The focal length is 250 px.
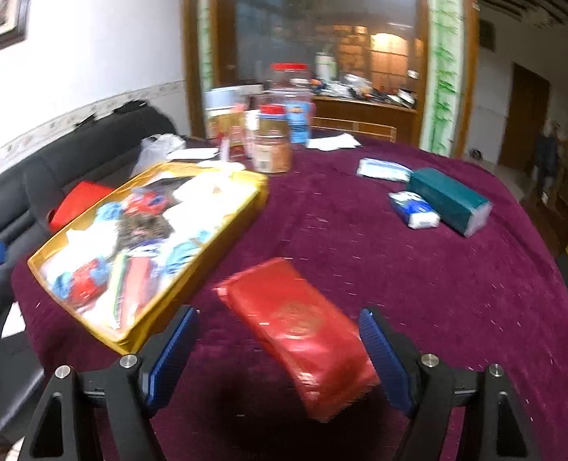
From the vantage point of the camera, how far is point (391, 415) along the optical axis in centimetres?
13.9

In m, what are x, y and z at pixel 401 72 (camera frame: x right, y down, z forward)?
(0.637, -0.866, 1.066)

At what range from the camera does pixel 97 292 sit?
0.22 metres

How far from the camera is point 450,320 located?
8.12 inches

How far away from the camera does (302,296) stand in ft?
0.70

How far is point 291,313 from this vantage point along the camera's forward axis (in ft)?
0.65

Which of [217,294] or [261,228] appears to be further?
[261,228]

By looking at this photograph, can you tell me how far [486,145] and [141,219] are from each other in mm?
4828

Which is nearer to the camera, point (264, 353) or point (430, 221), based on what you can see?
point (264, 353)

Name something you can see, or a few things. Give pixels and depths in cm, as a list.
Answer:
- gold tray (132, 344): 16.1 cm
- teal pack (451, 200): 32.6 cm
- red pack (297, 333): 18.3 cm

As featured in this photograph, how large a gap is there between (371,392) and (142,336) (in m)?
0.19

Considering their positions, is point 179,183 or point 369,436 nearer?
point 369,436

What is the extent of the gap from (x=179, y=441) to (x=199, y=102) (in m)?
1.91

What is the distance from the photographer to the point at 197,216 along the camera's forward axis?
12.44 inches

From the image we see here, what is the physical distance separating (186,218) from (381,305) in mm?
256

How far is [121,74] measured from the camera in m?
1.14

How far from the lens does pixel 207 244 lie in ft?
0.81

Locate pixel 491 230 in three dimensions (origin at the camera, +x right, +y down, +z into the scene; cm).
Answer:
(37.4, -0.5, 34.2)
